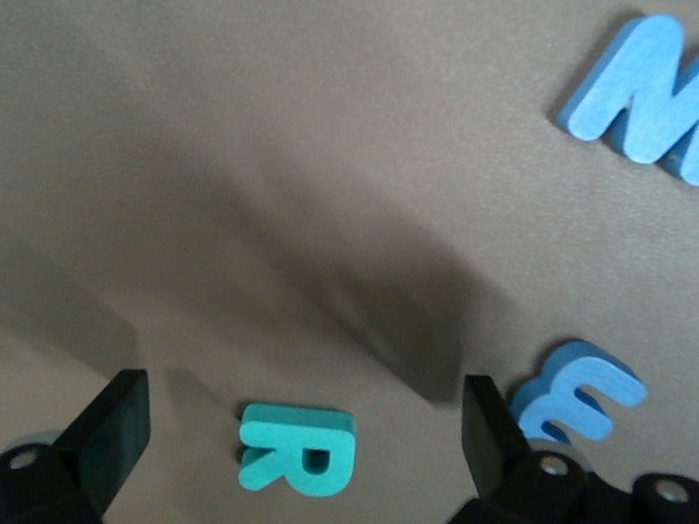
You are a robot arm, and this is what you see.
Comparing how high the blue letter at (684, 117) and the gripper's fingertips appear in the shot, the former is higher.
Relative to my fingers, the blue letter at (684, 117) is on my right.
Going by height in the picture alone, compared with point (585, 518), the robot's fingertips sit higher.
